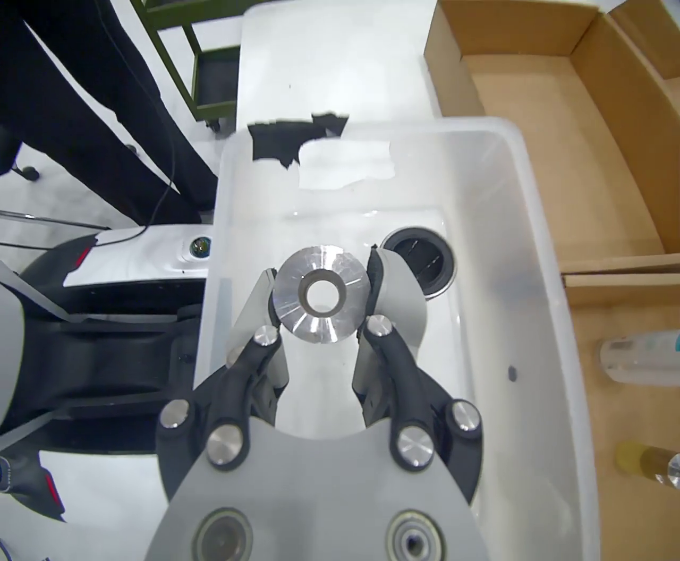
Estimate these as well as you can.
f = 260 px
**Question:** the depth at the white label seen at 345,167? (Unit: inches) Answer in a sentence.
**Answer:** The white label seen at 345,167 appears at a camera distance of 7.8 inches.

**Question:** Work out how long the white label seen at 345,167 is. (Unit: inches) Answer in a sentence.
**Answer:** Measured end to end, the white label seen at 345,167 is approximately 2.8 inches.

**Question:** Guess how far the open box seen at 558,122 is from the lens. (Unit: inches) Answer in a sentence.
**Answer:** From where the picture was taken, the open box seen at 558,122 is about 10.5 inches away.

